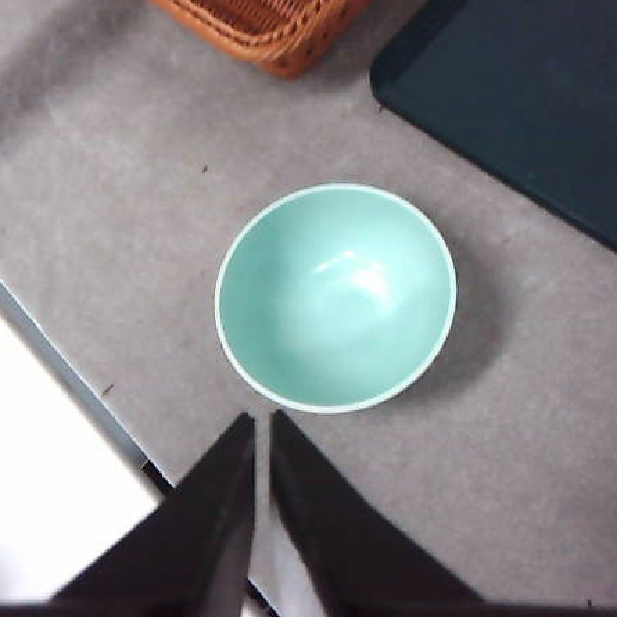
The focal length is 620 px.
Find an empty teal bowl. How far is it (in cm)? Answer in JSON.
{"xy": [337, 296], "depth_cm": 36.3}
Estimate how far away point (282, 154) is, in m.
0.413
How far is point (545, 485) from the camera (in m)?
0.300
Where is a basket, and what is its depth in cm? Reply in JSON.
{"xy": [262, 14], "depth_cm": 45.3}
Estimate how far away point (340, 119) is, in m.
0.409
